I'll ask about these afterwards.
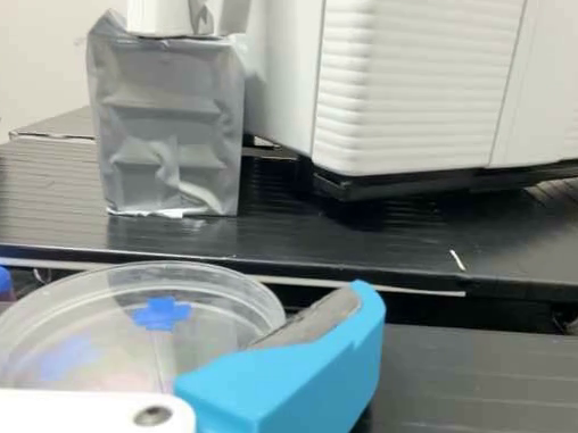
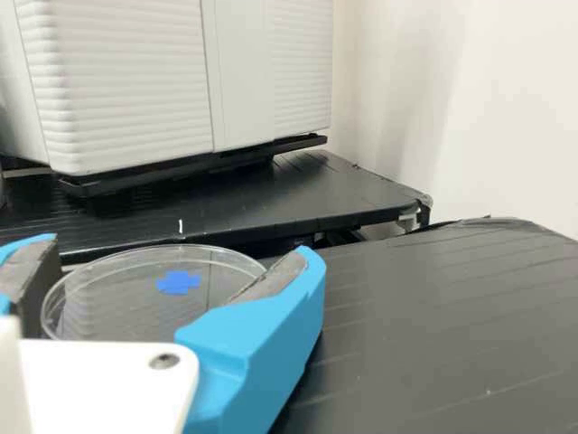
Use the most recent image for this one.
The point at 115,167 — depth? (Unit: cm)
31.1

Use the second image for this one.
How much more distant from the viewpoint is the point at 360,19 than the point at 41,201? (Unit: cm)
13.4

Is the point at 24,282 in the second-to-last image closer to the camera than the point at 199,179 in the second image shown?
Yes

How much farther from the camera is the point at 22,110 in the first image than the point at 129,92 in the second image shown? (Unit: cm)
47.0

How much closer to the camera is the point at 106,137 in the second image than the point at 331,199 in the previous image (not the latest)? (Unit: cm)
8.6

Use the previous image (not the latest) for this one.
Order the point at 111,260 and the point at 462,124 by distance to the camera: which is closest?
point at 111,260

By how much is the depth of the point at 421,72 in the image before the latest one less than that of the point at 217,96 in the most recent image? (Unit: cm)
6.1

